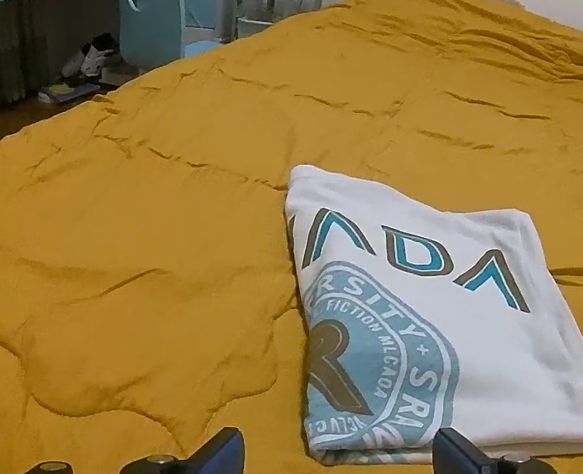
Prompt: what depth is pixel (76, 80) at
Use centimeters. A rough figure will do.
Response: 245 centimeters

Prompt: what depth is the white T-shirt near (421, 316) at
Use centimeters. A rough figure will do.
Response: 32 centimeters

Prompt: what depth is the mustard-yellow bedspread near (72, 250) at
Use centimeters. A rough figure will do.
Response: 36 centimeters

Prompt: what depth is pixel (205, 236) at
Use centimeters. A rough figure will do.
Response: 42 centimeters

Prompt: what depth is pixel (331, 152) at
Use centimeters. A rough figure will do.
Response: 63 centimeters

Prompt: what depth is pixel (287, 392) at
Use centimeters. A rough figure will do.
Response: 28 centimeters

